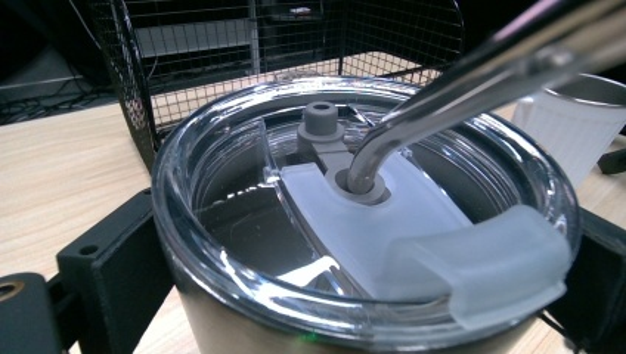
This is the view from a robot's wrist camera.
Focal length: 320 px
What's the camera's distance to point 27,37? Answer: 1698 mm.
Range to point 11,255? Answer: 243 mm.
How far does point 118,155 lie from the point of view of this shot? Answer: 356 mm.
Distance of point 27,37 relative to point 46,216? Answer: 2070 mm.
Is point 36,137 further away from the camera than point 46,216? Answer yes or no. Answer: Yes.
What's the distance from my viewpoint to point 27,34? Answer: 1691 mm.
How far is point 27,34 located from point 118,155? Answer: 2002 mm.
